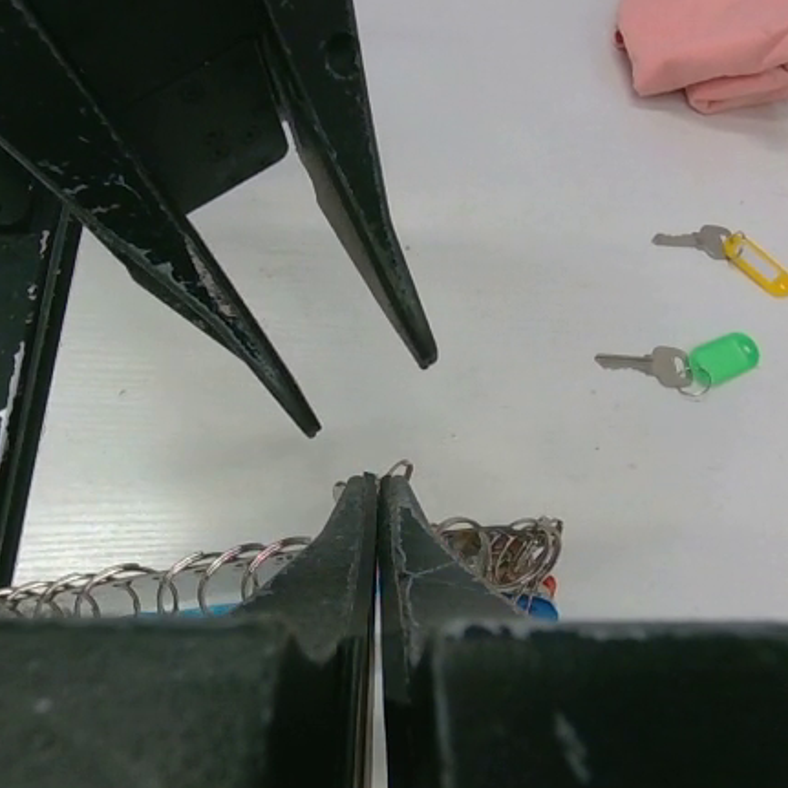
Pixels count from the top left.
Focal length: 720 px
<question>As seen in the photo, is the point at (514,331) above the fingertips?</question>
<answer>Yes</answer>
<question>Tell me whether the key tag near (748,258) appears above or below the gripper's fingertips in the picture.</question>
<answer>Above</answer>
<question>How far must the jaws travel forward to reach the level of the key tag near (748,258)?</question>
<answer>256 mm</answer>
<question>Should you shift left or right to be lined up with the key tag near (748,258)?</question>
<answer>Right</answer>
